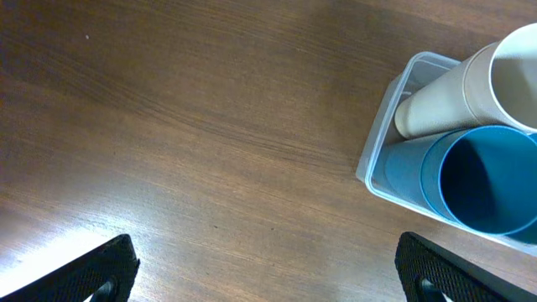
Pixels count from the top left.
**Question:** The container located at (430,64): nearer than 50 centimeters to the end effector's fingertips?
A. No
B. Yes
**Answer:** B

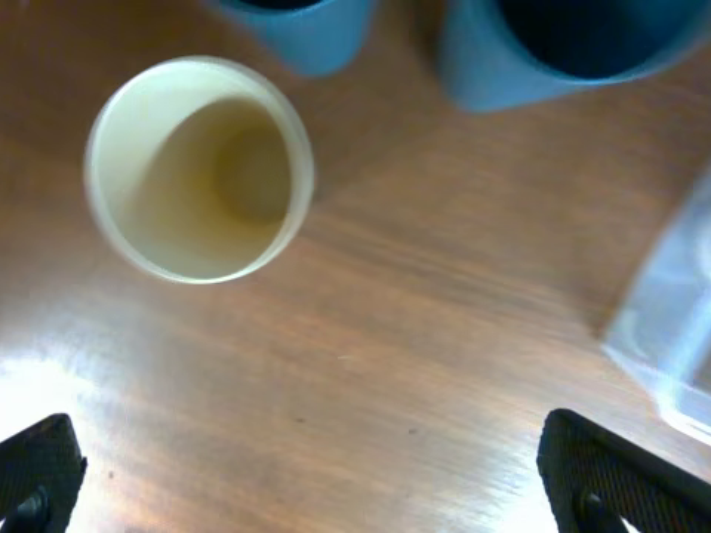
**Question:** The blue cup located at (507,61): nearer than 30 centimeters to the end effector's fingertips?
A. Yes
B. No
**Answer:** A

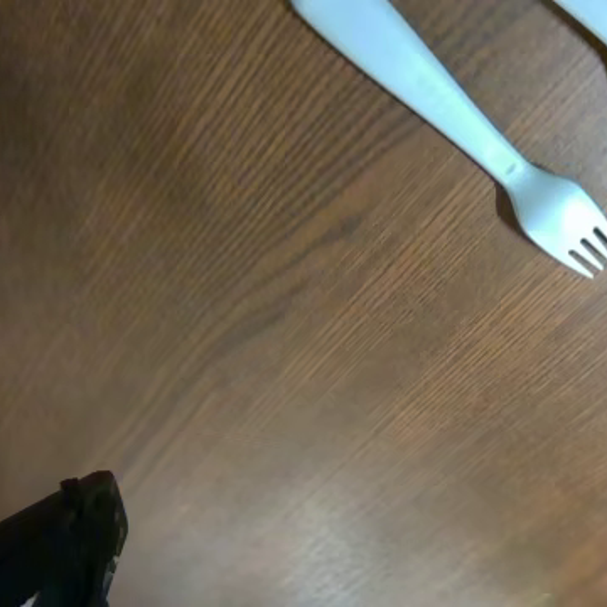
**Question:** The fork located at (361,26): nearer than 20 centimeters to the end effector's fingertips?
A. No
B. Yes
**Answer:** B

